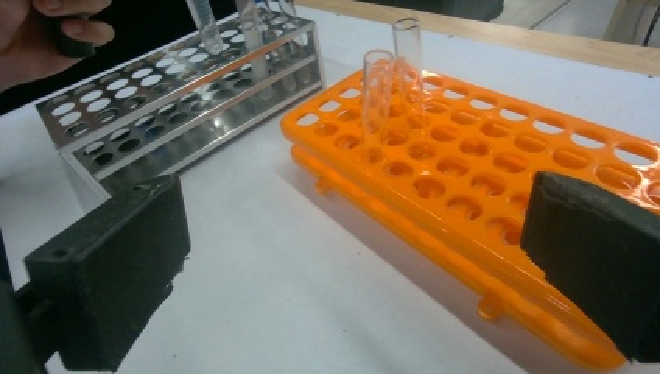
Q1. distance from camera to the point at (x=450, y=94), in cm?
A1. 27.4 centimeters

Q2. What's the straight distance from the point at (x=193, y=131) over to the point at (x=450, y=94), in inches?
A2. 8.9 inches

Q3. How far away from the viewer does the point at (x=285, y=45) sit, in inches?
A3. 13.1 inches

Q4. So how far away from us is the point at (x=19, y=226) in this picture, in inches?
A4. 11.7 inches

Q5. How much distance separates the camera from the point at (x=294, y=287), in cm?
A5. 21.5 centimeters

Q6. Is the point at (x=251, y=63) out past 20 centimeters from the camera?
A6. yes

